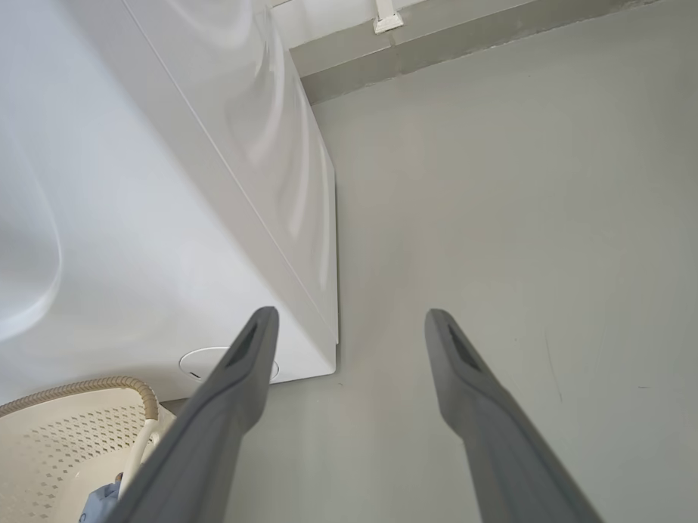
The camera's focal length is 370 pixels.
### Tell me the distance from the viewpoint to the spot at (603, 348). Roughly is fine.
0.34m.

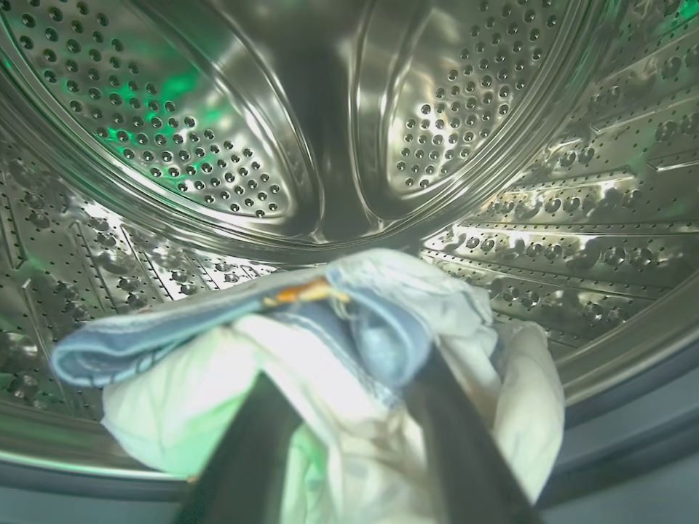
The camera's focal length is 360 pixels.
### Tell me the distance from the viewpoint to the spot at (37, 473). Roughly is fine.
0.12m.

